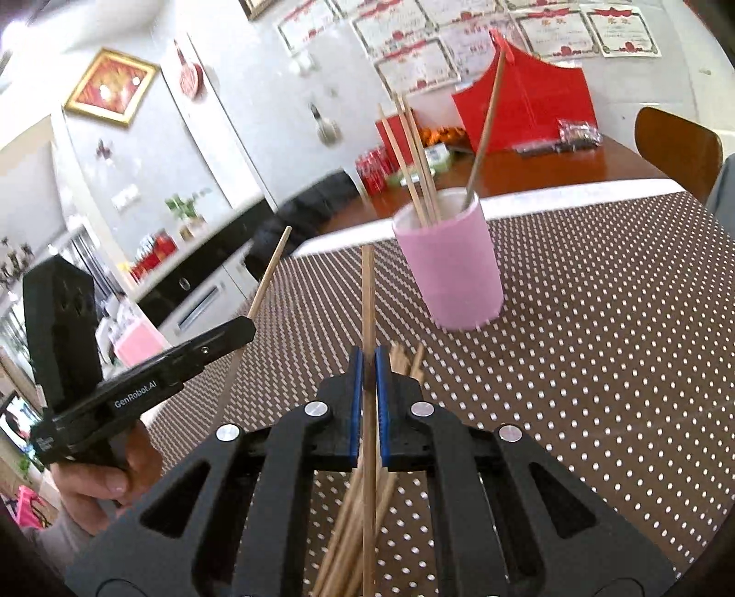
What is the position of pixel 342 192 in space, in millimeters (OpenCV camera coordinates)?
(-89, -304, 907)

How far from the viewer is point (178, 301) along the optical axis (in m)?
0.99

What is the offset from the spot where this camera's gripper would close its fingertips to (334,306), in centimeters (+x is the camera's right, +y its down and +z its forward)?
(-4.8, -0.5, 26.3)

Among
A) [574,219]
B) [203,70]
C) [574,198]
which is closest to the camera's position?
[574,219]

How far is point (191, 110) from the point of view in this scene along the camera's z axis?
116.7 cm

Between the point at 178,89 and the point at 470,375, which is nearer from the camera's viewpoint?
the point at 470,375

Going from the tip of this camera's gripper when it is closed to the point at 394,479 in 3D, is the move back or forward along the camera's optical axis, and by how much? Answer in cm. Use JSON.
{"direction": "forward", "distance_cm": 3.7}

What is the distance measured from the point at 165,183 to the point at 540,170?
1.66m

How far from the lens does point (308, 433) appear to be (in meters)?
0.07

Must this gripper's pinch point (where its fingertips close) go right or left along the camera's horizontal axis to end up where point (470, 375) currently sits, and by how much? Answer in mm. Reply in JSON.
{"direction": "right", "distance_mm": 81}

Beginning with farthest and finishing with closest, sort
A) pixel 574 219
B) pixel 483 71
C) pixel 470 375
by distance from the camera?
pixel 483 71 → pixel 574 219 → pixel 470 375

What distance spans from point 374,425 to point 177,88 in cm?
192.0

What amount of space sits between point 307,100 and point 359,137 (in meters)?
0.29

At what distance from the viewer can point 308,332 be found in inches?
14.40

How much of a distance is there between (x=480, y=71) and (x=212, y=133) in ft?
4.51

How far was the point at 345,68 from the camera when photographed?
854mm

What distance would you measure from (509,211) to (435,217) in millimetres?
227

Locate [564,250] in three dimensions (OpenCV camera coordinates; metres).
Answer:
(0.223, -0.037, 0.267)

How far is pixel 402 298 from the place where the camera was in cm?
33.9

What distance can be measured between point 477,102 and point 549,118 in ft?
0.69

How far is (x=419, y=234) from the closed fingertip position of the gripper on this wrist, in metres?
0.12

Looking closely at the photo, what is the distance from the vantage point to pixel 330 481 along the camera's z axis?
18.3 centimetres

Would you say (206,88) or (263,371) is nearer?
(263,371)

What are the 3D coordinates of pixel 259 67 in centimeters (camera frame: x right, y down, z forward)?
(-49.6, -98.7, 94.0)

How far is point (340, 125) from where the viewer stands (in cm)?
102.6

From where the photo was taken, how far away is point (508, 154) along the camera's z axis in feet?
2.11

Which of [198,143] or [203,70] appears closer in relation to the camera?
[203,70]
